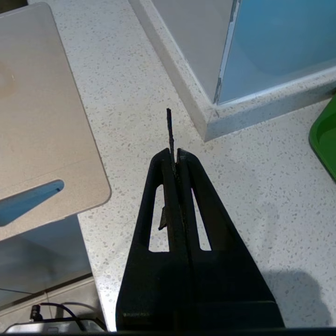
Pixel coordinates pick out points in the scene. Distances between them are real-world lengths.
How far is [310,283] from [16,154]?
1.196ft

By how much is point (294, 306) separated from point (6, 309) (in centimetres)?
111.8

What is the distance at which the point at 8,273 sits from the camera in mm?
645

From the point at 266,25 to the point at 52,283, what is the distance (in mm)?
912

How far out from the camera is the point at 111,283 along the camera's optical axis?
0.30 m

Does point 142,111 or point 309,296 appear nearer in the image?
point 309,296

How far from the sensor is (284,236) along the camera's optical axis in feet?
1.09

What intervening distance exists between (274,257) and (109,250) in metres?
0.18

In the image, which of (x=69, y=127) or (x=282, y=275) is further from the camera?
(x=69, y=127)

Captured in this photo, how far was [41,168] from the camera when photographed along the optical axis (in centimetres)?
35.8

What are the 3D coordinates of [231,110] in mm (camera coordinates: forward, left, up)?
(359, -74, 67)

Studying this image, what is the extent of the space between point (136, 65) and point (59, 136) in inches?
6.10

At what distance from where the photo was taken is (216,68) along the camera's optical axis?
0.32 meters

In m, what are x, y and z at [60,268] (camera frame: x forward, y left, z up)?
(0.765, 0.284, -0.262)

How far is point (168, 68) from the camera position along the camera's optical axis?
0.41 metres

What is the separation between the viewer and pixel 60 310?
106.8 cm

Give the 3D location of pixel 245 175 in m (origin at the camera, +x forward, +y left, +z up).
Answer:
(0.364, -0.091, -0.008)

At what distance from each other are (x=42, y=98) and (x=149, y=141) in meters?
0.16

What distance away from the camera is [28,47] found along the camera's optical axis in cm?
44.6

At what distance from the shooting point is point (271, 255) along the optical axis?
32.3 centimetres
